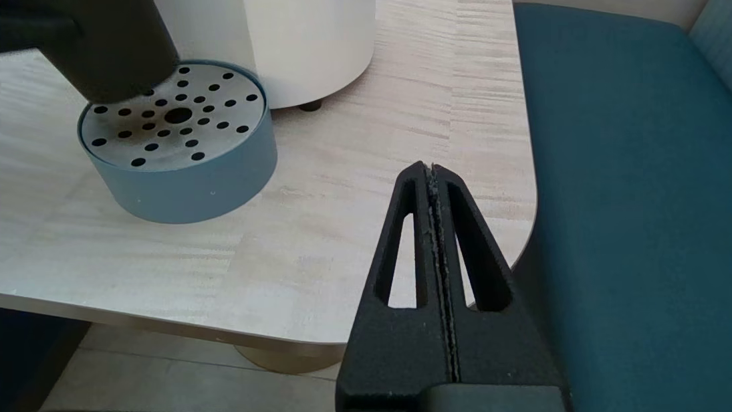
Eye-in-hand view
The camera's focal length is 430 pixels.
From the viewpoint of this shot, is the tray under 0.1 m away? (yes/no) -> No.
Distance between the spot at pixel (355, 107) and the spot at pixel (231, 229) please
(in metres) Tell me briefly. -> About 0.16 m apart.
Estimate the camera's range to the spot at pixel (501, 36). (in metres) Answer in a sentence. -> I'd say 0.47 m.
